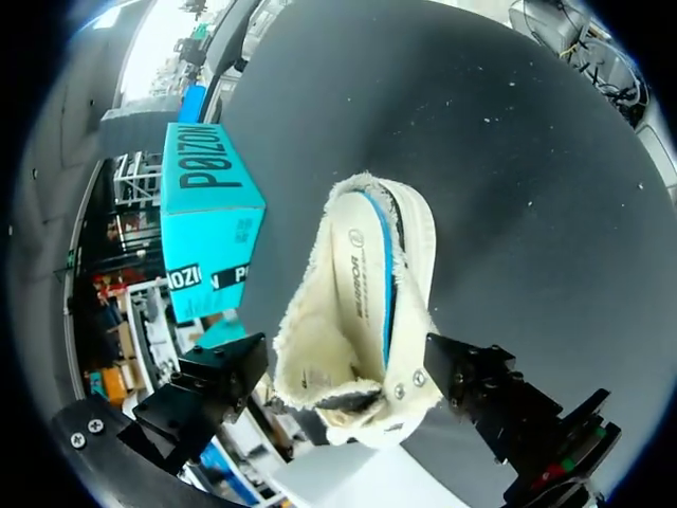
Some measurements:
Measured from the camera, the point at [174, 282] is 28.3 centimeters away.
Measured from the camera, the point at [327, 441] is 33.1 centimeters away.
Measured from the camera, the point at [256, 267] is 36.9 centimeters away.
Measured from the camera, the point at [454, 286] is 15.4 centimeters away.
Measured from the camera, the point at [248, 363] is 7.8 centimeters away.
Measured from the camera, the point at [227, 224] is 28.7 centimeters away.
